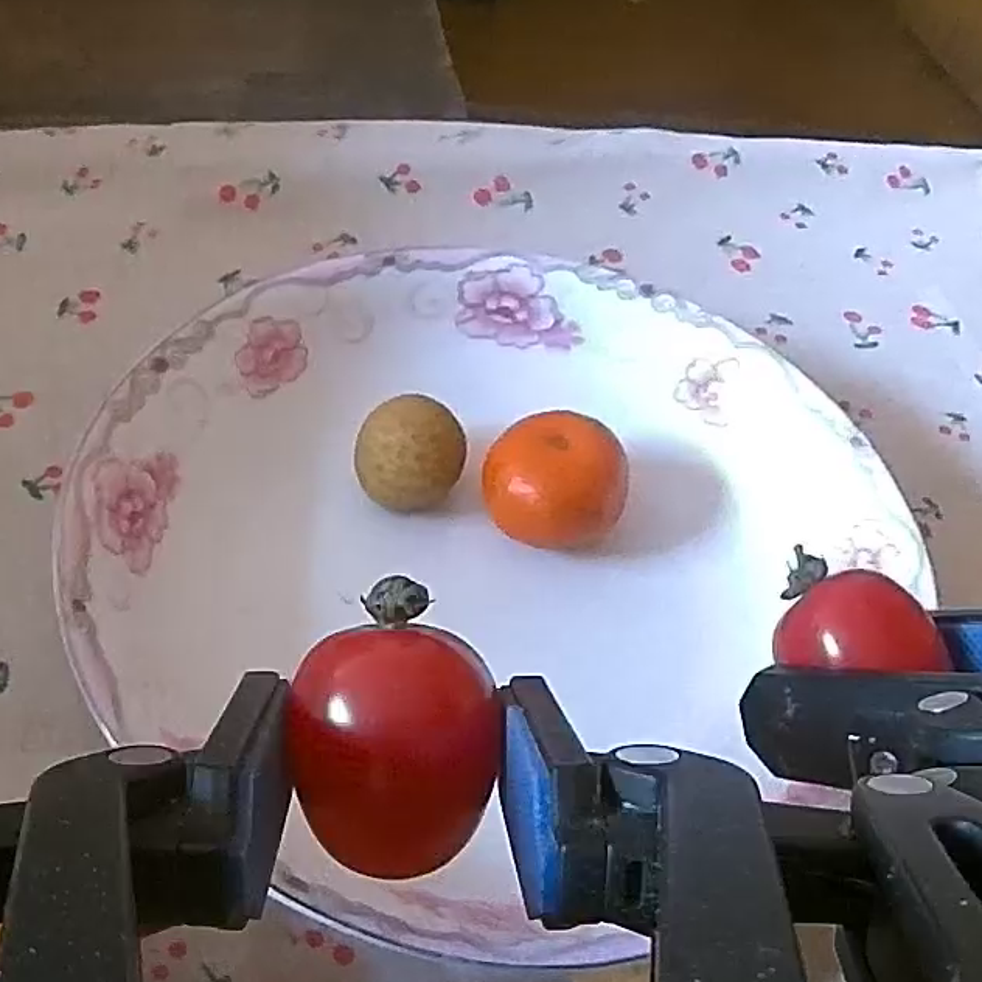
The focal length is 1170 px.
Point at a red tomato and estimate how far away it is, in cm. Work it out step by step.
Pixel: (392, 755)
Edges: (307, 652), (479, 823)
Apparent size = √((479 - 307)² + (823 - 652)²) = 243 px
Actual size ≈ 3.1 cm
Distance from the camera = focal length · actual size / apparent size = 1170 · 3.1 / 243 = 14.9 cm
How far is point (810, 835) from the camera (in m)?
0.094
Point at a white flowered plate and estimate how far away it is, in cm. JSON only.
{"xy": [163, 476], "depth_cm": 25.1}
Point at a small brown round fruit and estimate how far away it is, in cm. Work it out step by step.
Pixel: (407, 448)
Edges: (380, 505), (439, 402)
Apparent size = √((439 - 380)² + (505 - 402)²) = 119 px
Actual size ≈ 2.7 cm
Distance from the camera = focal length · actual size / apparent size = 1170 · 2.7 / 119 = 26.5 cm
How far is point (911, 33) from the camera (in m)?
1.122
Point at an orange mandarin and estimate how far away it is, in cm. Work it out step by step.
Pixel: (555, 479)
Edges: (479, 481), (628, 481)
Apparent size = 628 - 479 = 149 px
Actual size ≈ 3.3 cm
Distance from the camera = focal length · actual size / apparent size = 1170 · 3.3 / 149 = 25.9 cm
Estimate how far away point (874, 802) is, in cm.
9.4
